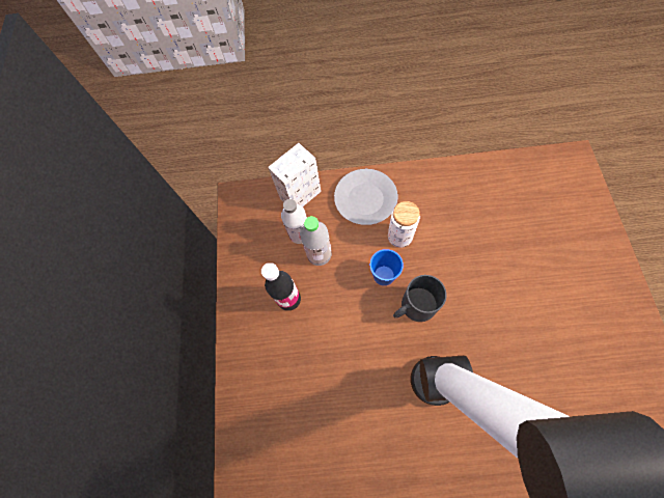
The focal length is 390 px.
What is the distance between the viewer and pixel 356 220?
39.69 inches

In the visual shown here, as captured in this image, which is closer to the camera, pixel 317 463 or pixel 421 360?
pixel 421 360

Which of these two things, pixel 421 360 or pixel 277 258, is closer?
pixel 421 360

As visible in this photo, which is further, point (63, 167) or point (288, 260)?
point (288, 260)

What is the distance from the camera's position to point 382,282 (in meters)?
0.914

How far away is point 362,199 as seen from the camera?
1.044 metres

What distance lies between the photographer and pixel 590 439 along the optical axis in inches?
10.92

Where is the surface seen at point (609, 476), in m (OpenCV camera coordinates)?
(0.188, 0.154, 0.261)

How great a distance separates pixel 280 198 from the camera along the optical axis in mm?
1054

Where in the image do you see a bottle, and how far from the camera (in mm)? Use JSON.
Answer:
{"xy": [293, 219], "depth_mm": 893}

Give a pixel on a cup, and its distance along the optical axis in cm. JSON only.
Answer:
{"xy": [386, 267], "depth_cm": 97.1}

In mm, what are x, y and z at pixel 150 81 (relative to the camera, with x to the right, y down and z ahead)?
(-1030, -953, 2197)

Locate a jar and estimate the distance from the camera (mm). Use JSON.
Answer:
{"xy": [403, 223], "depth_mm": 863}

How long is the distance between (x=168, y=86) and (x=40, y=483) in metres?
2.110

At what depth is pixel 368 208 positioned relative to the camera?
103.4 centimetres

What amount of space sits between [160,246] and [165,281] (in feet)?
0.305

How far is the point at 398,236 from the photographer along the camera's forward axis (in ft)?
3.027

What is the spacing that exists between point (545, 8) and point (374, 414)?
2.489 meters

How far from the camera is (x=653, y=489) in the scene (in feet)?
0.843

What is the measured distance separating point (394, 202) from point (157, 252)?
62.5 centimetres
